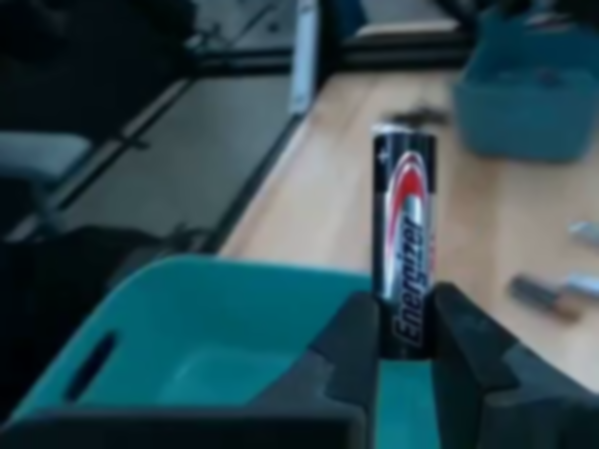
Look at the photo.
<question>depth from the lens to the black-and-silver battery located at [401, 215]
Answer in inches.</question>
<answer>4.0</answer>
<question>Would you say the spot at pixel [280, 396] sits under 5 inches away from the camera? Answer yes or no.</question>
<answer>Yes.</answer>
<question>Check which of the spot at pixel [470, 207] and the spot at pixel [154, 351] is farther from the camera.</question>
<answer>spot at pixel [470, 207]</answer>
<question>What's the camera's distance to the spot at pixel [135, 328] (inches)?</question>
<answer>12.0</answer>
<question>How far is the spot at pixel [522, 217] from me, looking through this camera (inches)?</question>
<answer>14.6</answer>
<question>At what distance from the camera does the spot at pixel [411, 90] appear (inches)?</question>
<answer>22.8</answer>
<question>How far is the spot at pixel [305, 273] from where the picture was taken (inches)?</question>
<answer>10.8</answer>
